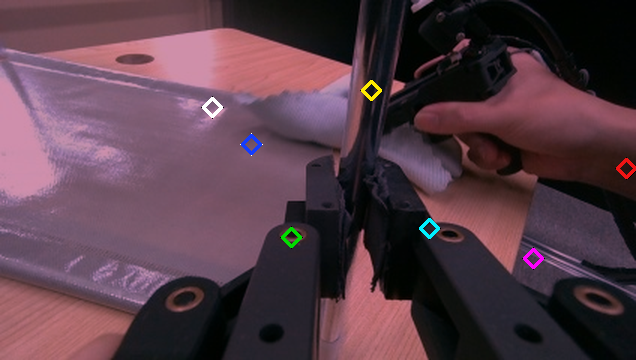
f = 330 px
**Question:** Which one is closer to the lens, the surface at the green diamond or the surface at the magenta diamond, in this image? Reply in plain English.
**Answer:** From the camera's viewpoint, the closer of the surface at the green diamond and the surface at the magenta diamond is the surface at the green diamond.

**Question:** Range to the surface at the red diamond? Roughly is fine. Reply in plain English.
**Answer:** The surface at the red diamond is at a depth of 23 centimeters.

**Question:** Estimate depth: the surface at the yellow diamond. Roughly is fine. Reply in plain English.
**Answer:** The range from the camera to the surface at the yellow diamond is 8 centimeters.

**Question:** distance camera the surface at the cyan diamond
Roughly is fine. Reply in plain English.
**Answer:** The photo places the surface at the cyan diamond at a depth of 8 centimeters.

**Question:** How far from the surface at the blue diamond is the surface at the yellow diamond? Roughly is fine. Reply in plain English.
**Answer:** A straight line from the surface at the yellow diamond to the surface at the blue diamond would be 24 centimeters long.

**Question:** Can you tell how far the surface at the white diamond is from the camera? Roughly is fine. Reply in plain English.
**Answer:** The surface at the white diamond has a depth from the camera of 36 centimeters.

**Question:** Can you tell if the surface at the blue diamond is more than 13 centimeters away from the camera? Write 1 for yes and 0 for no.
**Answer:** 1

